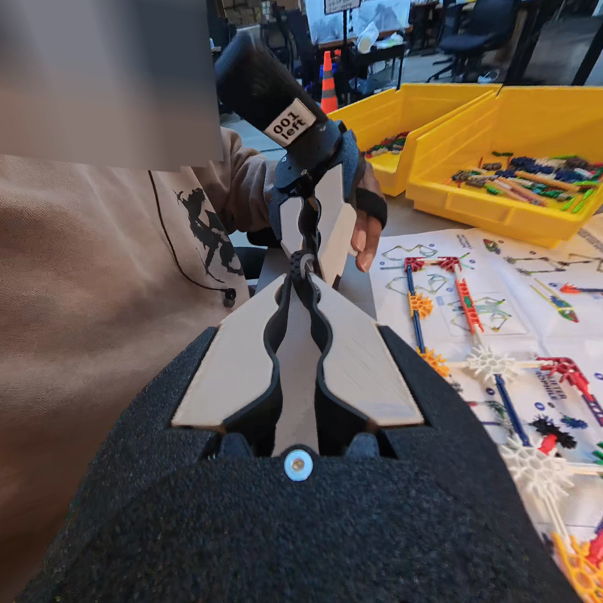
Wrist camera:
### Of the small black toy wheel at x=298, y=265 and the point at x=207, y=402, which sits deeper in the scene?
small black toy wheel at x=298, y=265

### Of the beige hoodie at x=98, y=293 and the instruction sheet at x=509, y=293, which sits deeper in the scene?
instruction sheet

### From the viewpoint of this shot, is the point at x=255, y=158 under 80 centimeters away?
Yep.

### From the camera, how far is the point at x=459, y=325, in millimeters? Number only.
260

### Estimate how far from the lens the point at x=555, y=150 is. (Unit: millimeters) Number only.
442

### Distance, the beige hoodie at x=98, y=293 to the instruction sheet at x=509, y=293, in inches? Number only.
14.9

